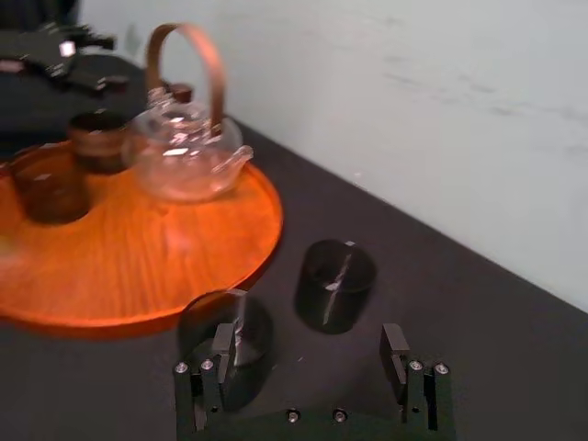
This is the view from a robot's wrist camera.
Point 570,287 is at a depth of 412 millimetres.
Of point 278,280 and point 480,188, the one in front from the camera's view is point 278,280.
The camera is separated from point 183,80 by 742 millimetres.
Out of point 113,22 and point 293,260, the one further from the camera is point 113,22.
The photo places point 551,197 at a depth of 389 millimetres.
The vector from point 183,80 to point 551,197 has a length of 676 millimetres.
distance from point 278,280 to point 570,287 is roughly 336 millimetres
